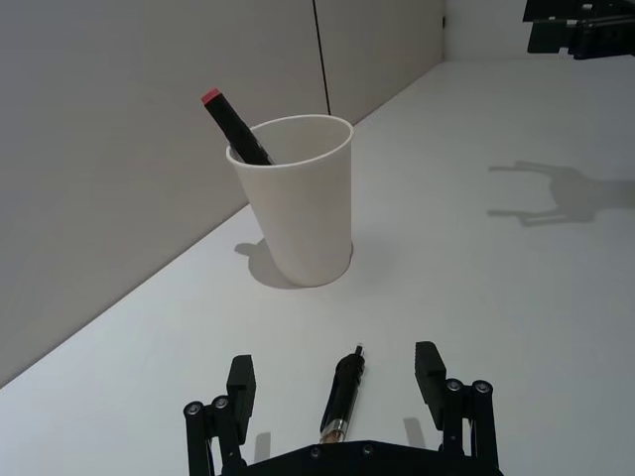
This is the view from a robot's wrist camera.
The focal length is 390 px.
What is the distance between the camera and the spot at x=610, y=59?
About 66.5 cm from the camera.
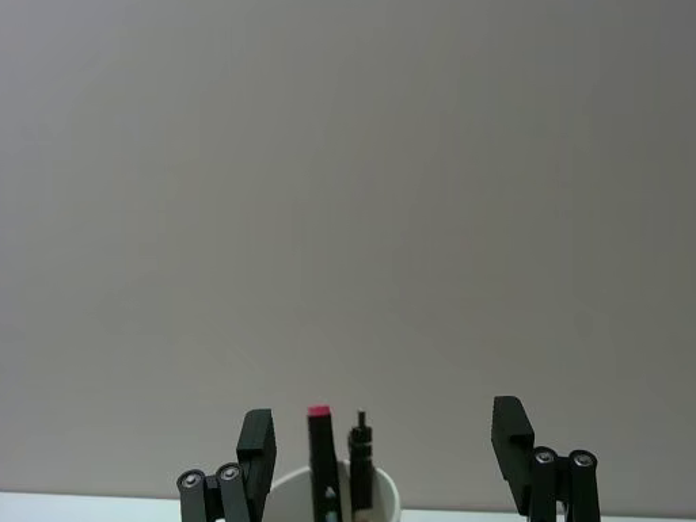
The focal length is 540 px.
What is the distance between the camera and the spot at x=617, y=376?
About 32.3 cm from the camera.
